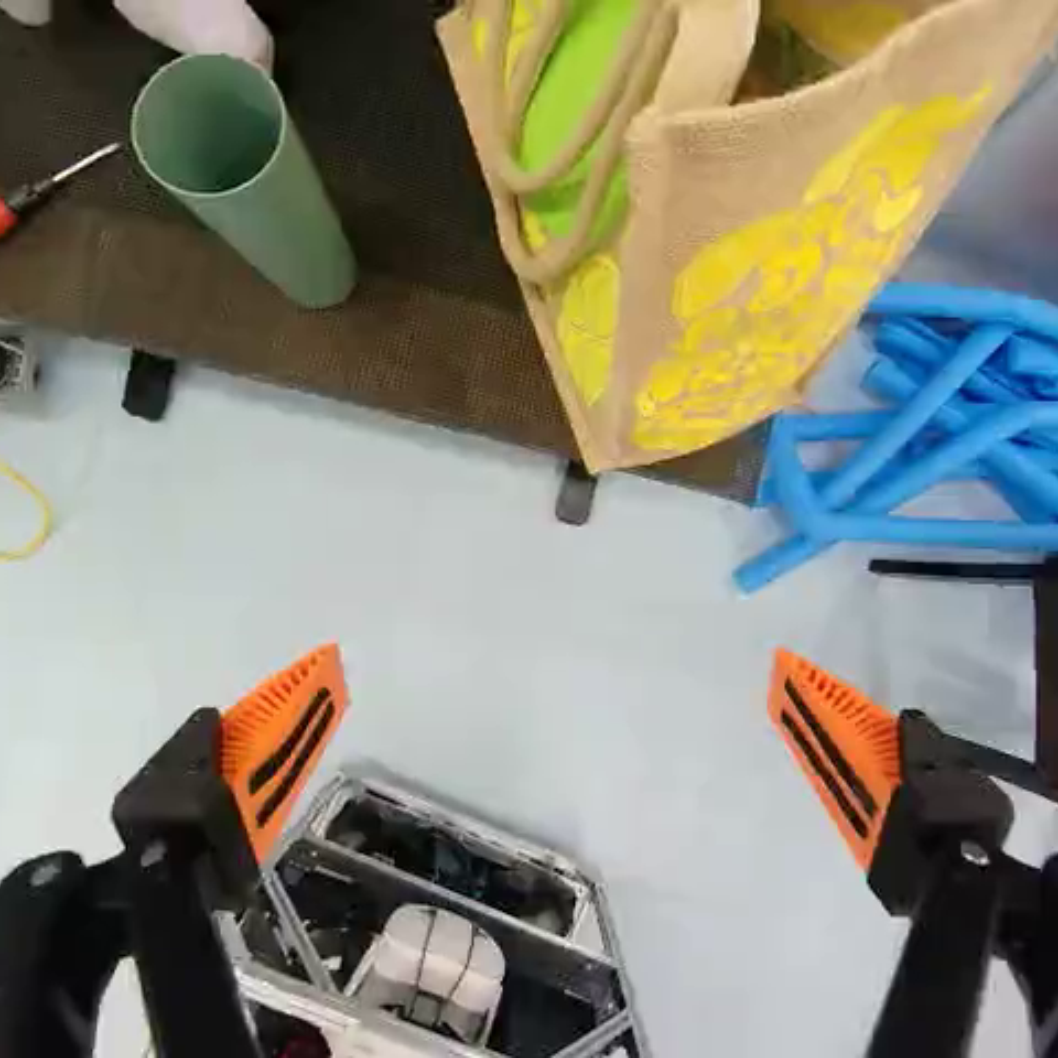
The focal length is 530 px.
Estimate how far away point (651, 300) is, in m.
0.233
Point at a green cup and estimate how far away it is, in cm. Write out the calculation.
Pixel: (217, 142)
Edge pixels: (212, 227), (297, 131)
Size in the image = √((297 - 212)² + (227 - 131)²) = 128 px
Physical size ≈ 7.8 cm
Depth = focal length × physical size / size in the image = 530 × 7.8 / 128 = 32.3 cm
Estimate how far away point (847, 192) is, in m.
0.223
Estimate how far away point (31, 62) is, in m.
0.449
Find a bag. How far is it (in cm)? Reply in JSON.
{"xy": [697, 241], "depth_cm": 20.2}
